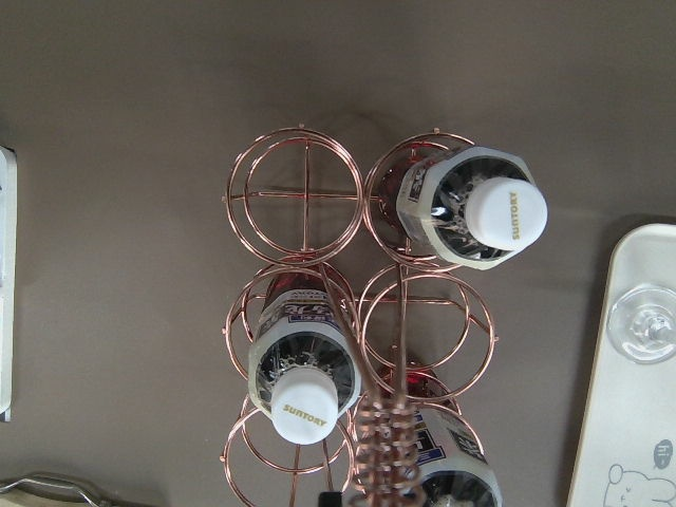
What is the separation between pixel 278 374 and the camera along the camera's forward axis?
0.245 meters

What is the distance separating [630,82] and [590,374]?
0.246m

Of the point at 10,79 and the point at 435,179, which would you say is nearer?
the point at 435,179

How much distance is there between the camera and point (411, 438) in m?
0.224

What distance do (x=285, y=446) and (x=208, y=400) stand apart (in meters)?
0.083

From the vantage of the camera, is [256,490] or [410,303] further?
[256,490]

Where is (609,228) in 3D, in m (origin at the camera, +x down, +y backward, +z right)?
(-0.023, -0.411, 0.228)

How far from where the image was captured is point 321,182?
420 millimetres

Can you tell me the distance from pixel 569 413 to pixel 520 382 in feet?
0.172

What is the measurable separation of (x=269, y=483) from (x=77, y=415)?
0.631ft

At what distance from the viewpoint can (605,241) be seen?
413 mm

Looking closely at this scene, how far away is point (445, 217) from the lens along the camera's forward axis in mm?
240

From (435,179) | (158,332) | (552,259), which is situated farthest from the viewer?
(158,332)

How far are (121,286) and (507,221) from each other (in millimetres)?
357

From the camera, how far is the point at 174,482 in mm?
467

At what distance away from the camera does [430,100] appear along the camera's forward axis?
40.6 centimetres

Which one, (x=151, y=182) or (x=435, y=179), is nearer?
(x=435, y=179)

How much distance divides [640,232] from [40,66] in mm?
525

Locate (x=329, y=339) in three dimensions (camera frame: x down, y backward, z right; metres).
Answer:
(0.044, -0.259, -0.005)

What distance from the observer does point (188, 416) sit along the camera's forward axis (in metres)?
0.457

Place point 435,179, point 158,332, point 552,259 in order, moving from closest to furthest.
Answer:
1. point 435,179
2. point 552,259
3. point 158,332

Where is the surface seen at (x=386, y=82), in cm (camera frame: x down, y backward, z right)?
(-14.3, -40.6, 3.9)

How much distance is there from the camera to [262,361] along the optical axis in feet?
0.844
